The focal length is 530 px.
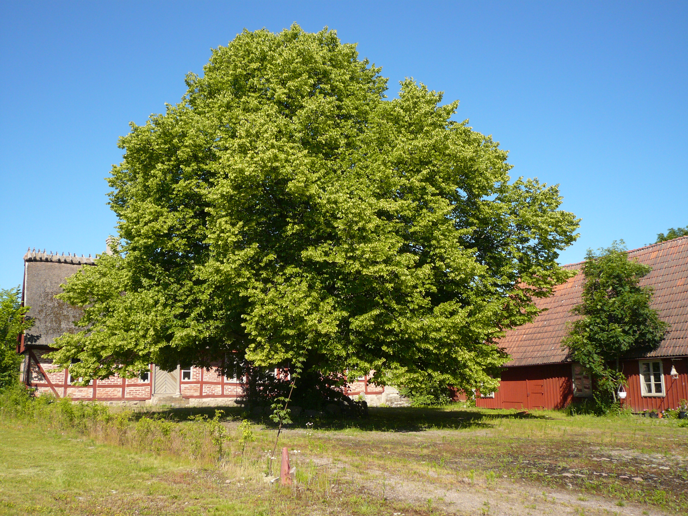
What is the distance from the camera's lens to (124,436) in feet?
37.6

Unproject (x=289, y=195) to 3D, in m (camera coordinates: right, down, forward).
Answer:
(-1.63, -1.88, 15.82)

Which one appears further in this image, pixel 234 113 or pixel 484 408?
pixel 484 408

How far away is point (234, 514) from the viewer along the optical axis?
6488 mm

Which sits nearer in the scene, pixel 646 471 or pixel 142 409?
pixel 646 471

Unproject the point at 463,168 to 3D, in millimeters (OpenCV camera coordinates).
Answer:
(3769, -2803, 16547)

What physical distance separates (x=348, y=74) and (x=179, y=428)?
42.1 feet

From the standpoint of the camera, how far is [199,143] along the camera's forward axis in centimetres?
1680

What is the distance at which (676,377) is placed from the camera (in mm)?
19250

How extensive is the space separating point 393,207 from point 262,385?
33.8 feet

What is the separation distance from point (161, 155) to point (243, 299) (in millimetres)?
5749

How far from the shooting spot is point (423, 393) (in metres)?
27.8

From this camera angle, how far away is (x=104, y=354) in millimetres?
15938

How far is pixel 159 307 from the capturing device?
52.6 ft

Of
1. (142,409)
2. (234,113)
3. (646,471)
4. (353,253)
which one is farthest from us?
(142,409)

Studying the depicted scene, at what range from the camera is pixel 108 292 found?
17078mm

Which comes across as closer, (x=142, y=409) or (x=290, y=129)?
(x=290, y=129)

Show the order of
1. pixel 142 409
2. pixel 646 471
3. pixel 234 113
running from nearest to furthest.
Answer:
pixel 646 471 → pixel 234 113 → pixel 142 409

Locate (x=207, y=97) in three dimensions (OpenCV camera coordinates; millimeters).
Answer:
(-5044, -5948, 19453)

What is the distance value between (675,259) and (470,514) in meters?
19.8

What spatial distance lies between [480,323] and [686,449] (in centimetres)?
571

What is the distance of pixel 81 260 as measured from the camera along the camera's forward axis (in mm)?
29531

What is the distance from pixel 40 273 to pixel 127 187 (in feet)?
38.1
